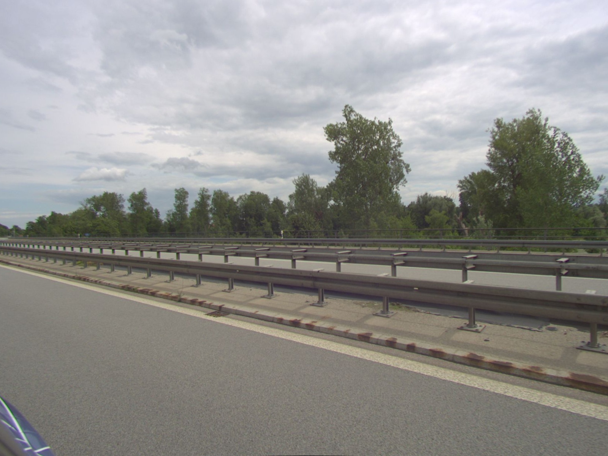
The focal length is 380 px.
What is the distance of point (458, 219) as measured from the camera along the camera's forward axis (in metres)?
54.4

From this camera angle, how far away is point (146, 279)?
434 inches

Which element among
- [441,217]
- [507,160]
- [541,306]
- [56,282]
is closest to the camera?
[541,306]

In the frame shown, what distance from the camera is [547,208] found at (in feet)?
138

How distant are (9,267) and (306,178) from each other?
42455 mm

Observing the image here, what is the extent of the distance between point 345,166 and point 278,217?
13.5 metres

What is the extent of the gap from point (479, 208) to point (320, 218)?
25520 mm

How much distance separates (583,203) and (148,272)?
49.7 metres

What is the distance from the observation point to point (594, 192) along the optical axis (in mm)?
42813

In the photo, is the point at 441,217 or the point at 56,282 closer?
the point at 56,282

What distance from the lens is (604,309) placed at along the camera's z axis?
384 cm

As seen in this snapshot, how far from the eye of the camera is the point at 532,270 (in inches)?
233

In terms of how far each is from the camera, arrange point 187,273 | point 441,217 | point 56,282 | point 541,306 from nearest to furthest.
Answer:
point 541,306, point 187,273, point 56,282, point 441,217

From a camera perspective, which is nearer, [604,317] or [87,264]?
[604,317]

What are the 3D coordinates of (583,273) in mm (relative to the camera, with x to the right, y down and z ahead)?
(4095, 650, 5460)

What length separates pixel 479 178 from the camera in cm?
5891

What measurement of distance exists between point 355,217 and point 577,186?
2516 cm

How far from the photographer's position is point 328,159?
60015 millimetres

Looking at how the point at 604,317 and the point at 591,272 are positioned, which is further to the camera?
the point at 591,272

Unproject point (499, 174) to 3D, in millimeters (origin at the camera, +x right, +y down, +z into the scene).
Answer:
(30335, -8009, 58095)

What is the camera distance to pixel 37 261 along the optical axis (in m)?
19.8

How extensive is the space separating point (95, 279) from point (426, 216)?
74371 mm

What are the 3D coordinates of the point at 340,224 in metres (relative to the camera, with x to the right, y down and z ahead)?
(4.91, -0.54, 50.34)
